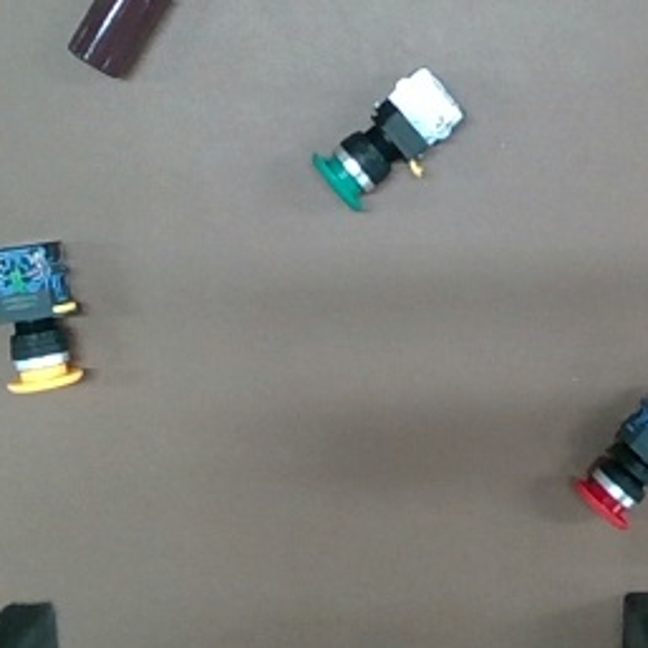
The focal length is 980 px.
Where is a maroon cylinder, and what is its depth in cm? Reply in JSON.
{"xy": [127, 8], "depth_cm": 49.1}
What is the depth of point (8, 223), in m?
0.53
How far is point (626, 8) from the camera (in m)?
0.52
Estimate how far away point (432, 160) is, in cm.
52.8
